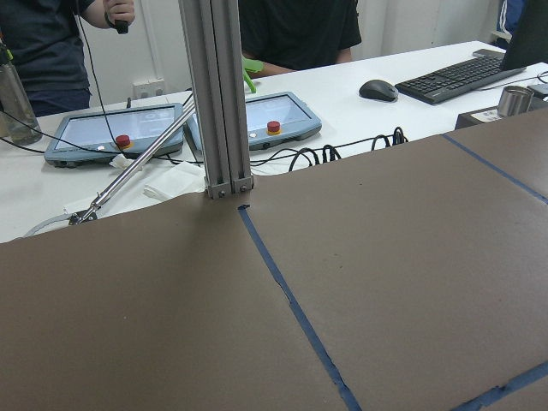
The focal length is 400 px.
Estimate depth: pixel (236, 53). (Unit: centimetres) Return JSON. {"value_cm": 47.1}
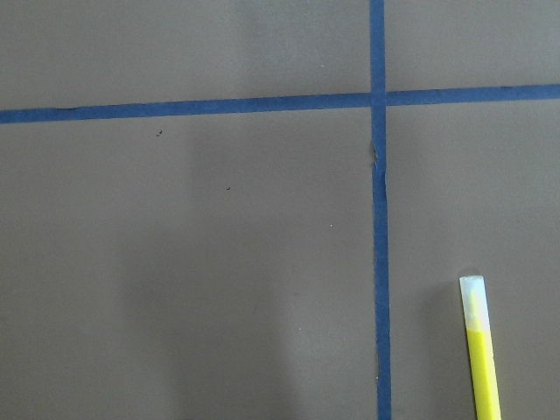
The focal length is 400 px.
Estimate depth: pixel (23, 157). (Unit: centimetres) Return JSON. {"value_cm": 30.4}
